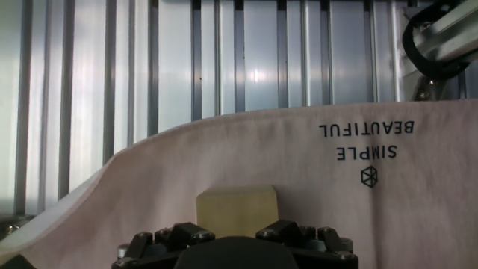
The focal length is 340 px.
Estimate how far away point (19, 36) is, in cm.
31.6
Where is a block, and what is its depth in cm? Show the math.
Pixel: (236, 209)
Endpoints: (197, 215), (277, 209)
Size in the image = sqrt((277 - 197)^2 + (215 - 209)^2) = 80 px
True size ≈ 5.7 cm
Distance from the camera = focal length * true size / size in the image = 340 * 5.7 / 80 = 24.2 cm
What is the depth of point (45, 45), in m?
0.316
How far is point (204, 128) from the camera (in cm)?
29.4
